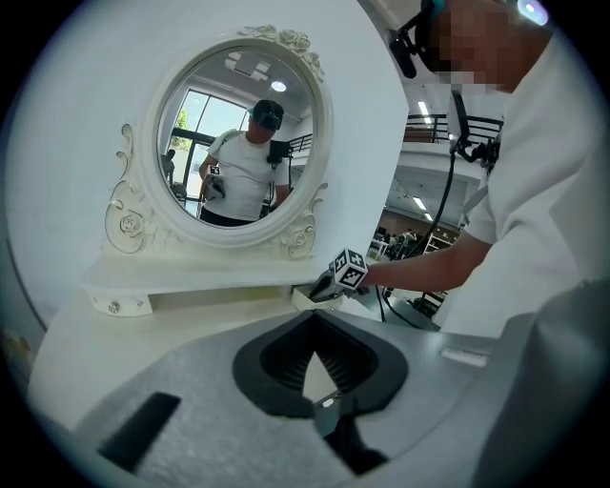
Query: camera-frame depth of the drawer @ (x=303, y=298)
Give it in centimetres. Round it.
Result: Approx. 43 cm
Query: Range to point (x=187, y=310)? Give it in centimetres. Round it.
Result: Approx. 29 cm
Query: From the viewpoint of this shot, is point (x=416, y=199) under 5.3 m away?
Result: Yes
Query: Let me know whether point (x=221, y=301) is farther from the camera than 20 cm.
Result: Yes
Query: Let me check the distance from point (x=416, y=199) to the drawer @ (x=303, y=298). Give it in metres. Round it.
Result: Approx. 5.06 m
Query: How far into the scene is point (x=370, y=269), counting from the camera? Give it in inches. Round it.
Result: Approx. 15 in
